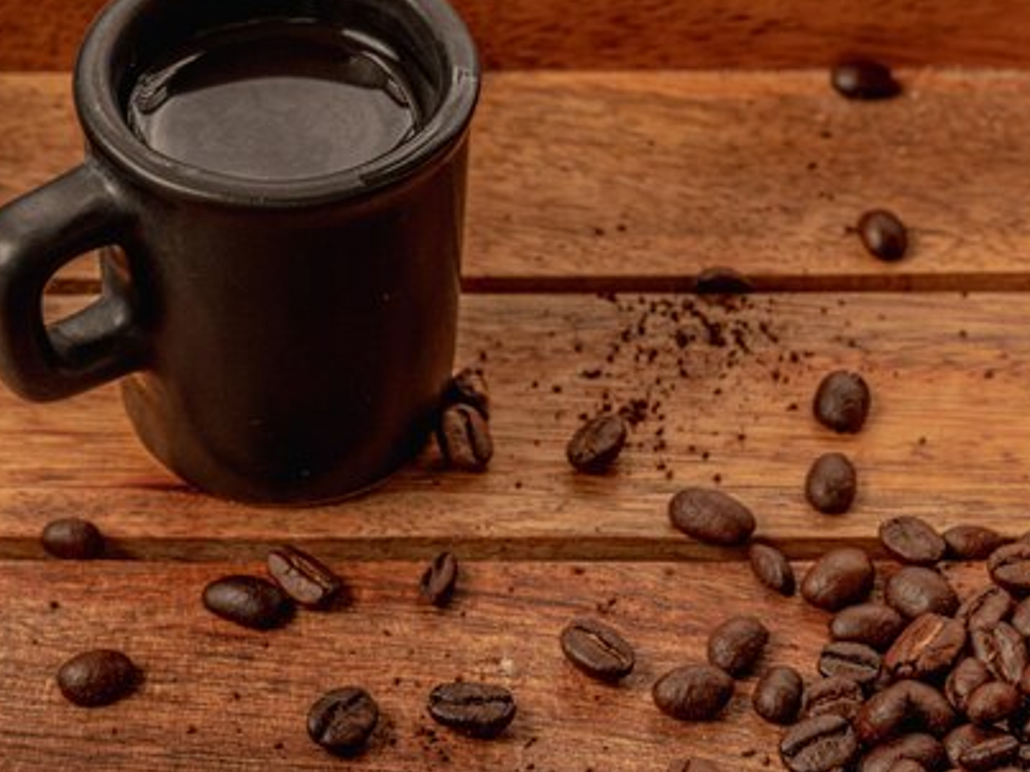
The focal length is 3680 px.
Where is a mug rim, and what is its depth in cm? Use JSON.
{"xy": [279, 190], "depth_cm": 48.9}
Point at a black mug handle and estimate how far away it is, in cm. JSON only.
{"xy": [26, 277], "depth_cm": 50.0}
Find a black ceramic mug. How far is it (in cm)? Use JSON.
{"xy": [254, 223], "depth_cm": 49.2}
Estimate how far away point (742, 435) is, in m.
0.545
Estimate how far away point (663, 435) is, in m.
0.545
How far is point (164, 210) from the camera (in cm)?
49.6
